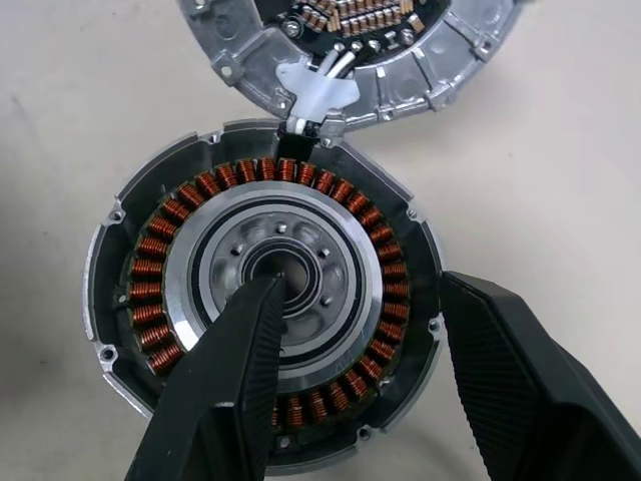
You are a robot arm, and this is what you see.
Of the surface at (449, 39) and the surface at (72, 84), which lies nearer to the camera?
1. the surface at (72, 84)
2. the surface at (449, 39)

2. the surface at (449, 39)

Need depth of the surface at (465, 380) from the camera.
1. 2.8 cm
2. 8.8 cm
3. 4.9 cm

2. 8.8 cm

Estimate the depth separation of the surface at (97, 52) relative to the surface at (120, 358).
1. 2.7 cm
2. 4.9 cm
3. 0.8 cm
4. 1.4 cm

2. 4.9 cm

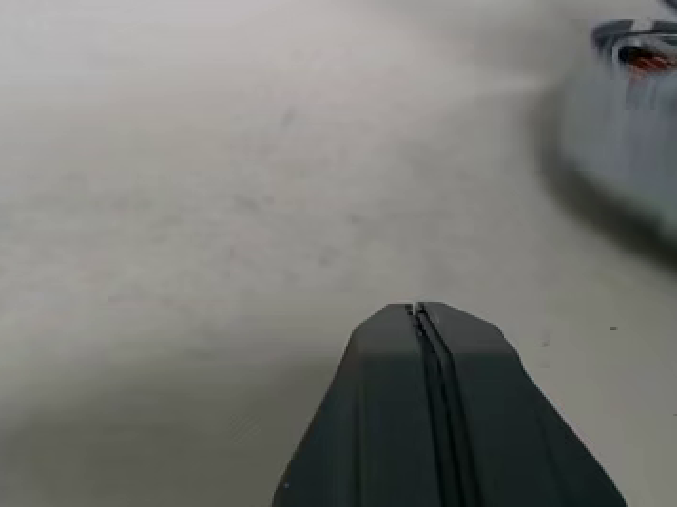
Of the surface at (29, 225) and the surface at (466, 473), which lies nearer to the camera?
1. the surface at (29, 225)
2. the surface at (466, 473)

2. the surface at (466, 473)

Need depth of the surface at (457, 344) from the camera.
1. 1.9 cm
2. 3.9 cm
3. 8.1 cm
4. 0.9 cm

3. 8.1 cm

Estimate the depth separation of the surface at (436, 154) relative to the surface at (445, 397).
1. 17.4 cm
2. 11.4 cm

2. 11.4 cm

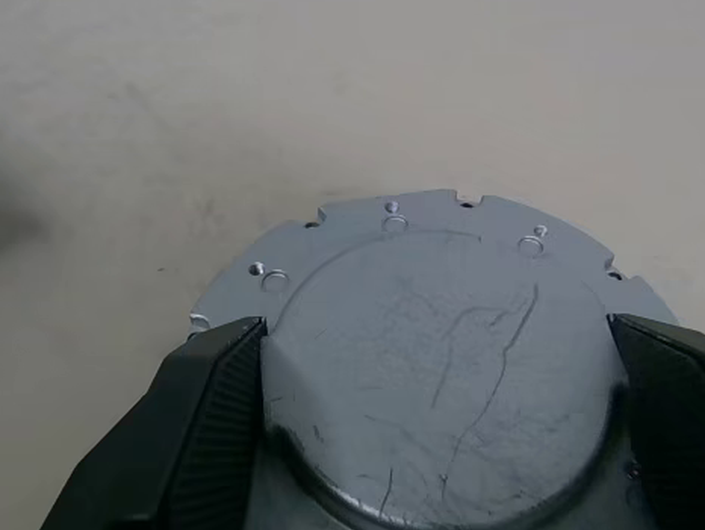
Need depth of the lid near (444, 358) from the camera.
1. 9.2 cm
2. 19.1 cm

1. 9.2 cm

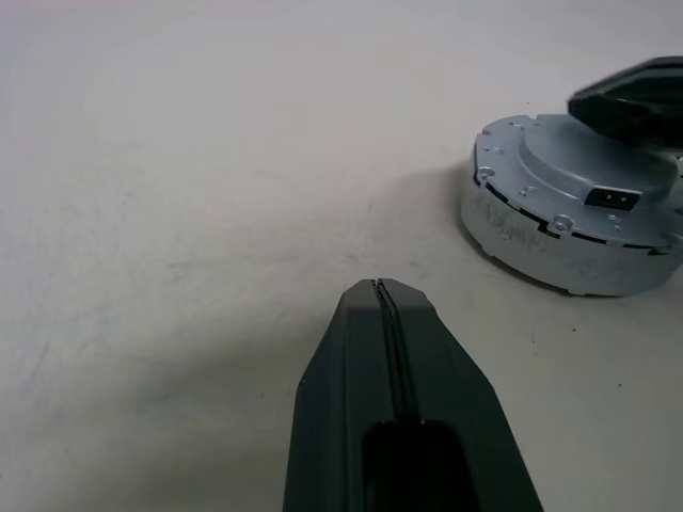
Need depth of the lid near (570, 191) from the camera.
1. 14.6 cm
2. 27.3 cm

1. 14.6 cm

